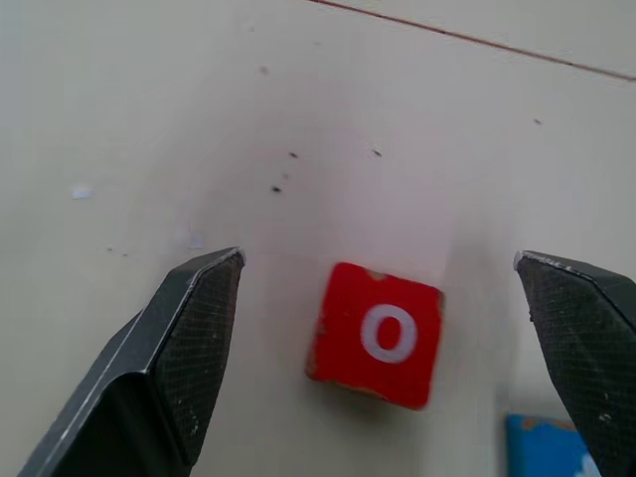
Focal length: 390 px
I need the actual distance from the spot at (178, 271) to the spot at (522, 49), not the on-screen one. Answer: 5.9 in.
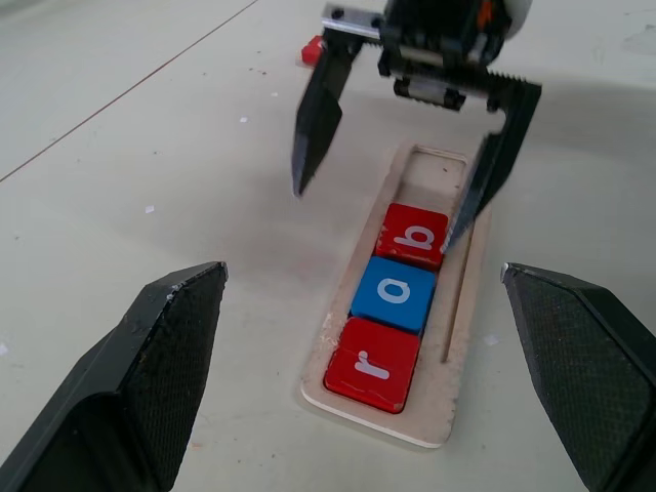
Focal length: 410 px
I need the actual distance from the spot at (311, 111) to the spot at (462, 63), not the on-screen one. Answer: 2.8 in.
